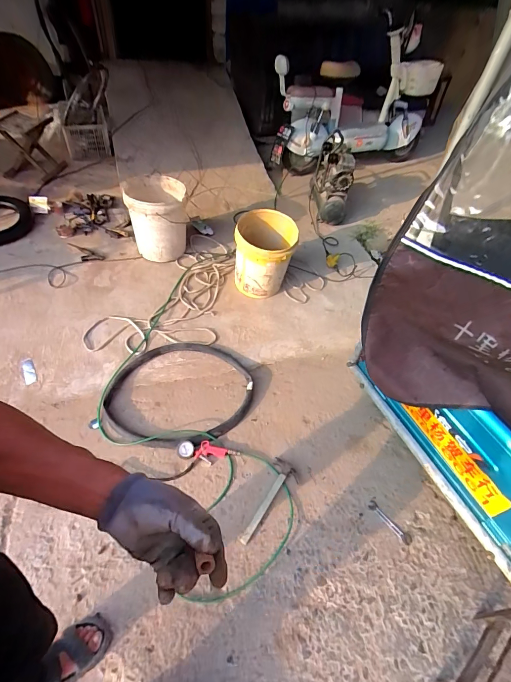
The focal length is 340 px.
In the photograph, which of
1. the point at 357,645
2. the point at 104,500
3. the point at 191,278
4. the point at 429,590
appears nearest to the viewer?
the point at 104,500

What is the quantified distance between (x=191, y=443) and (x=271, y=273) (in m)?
0.927

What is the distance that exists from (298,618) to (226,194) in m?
2.552

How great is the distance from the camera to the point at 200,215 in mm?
2418

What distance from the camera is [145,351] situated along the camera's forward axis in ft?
5.430

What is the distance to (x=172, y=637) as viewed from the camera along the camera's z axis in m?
1.002

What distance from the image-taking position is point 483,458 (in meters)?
0.885

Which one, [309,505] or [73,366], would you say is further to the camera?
[73,366]

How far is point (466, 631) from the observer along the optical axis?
1.061 m

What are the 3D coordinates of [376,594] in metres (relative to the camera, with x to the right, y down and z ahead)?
(0.394, 0.827, 1.112)

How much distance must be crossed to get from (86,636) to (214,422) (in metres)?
0.778

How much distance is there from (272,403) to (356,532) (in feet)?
2.025

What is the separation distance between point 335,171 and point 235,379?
1.546 meters

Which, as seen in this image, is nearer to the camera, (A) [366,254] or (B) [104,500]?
(B) [104,500]

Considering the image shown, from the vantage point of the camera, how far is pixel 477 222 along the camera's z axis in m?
0.739

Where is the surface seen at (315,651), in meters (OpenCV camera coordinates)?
(0.175, 0.908, 0.999)

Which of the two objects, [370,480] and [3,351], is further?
[3,351]

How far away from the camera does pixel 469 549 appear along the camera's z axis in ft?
4.044

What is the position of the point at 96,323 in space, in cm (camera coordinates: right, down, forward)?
(-78.1, -8.6, 167.4)

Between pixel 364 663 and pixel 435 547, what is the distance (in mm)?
450

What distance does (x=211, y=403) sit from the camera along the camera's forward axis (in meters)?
1.576

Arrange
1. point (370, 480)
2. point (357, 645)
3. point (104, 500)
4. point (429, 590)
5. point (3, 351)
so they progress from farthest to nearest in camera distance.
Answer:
point (3, 351) > point (370, 480) > point (429, 590) > point (357, 645) > point (104, 500)

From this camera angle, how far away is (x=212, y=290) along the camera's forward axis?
1.952 meters
